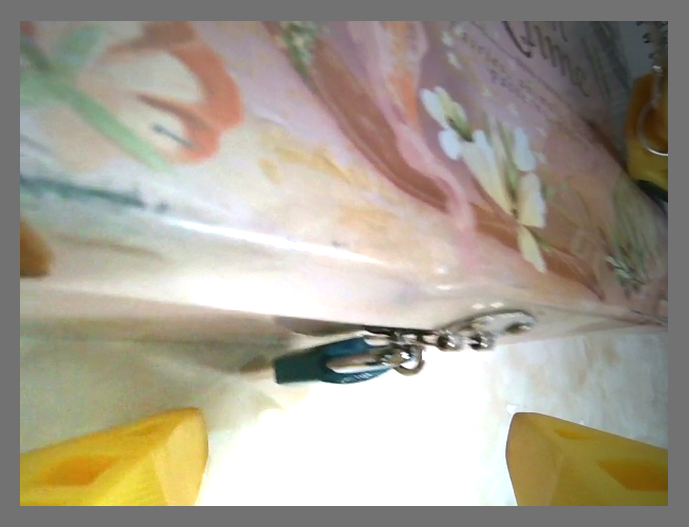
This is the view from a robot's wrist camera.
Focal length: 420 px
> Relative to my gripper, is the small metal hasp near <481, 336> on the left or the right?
Right.
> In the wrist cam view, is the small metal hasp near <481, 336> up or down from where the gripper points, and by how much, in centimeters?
Up by 2.6 centimeters.
